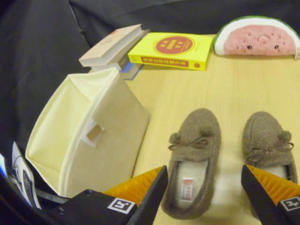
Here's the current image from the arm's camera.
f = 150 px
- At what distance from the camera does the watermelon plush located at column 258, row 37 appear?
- The watermelon plush located at column 258, row 37 sits about 31.3 cm away.
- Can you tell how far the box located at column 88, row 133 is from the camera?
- Approximately 22.2 cm.
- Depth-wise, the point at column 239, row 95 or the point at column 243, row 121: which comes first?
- The point at column 243, row 121 is closest.
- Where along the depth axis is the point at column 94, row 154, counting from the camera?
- That's 22.8 cm.
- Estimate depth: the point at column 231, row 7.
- About 46.6 cm from the camera.
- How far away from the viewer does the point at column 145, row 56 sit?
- It's 46.8 cm away.
